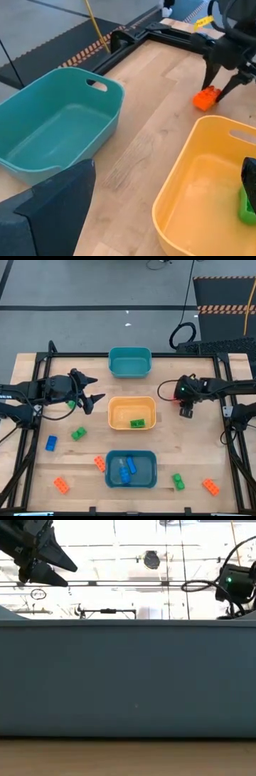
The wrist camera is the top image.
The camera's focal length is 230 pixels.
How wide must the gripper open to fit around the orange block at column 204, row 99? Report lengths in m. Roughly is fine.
The orange block at column 204, row 99 measures 0.04 m across.

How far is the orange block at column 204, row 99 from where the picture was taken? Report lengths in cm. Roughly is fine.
From where the picture was taken, the orange block at column 204, row 99 is about 46 cm away.

